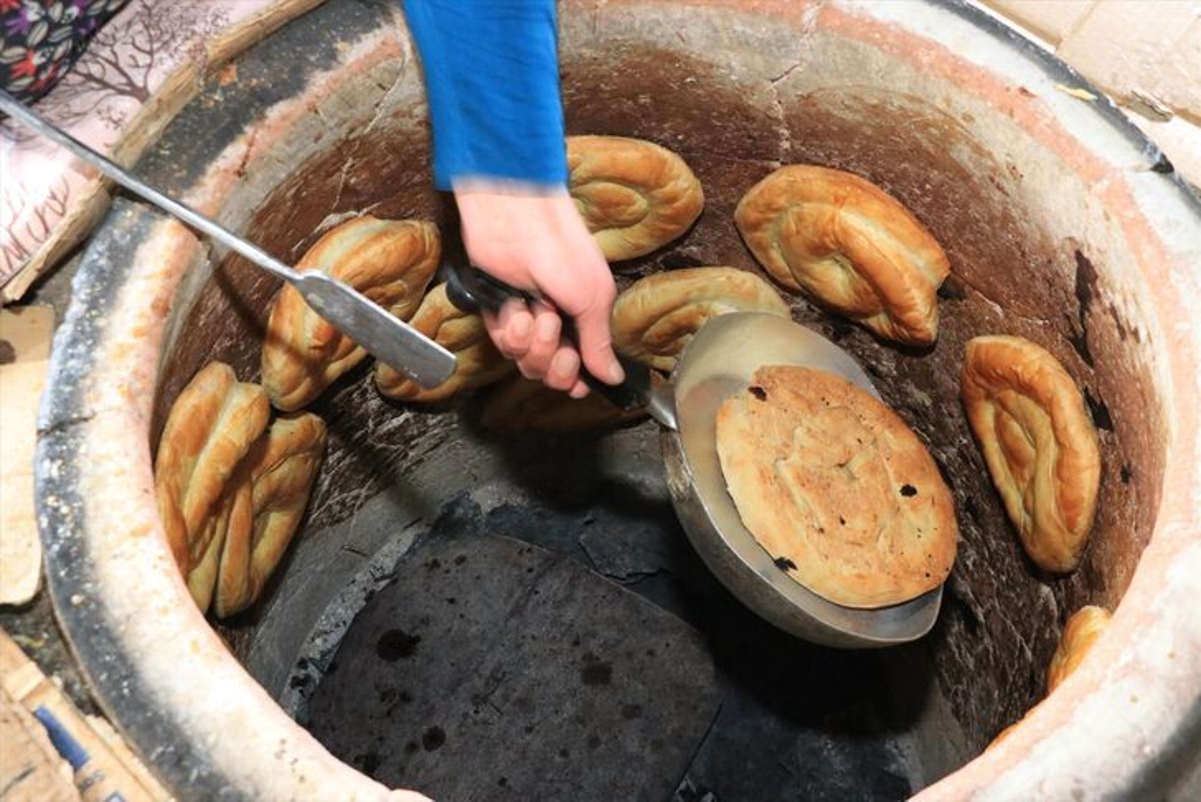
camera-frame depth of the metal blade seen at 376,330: 82 centimeters
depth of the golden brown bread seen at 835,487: 103 centimeters
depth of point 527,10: 81 centimeters
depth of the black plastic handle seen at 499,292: 91 centimeters
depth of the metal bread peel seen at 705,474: 101 centimeters
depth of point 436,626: 127 centimeters
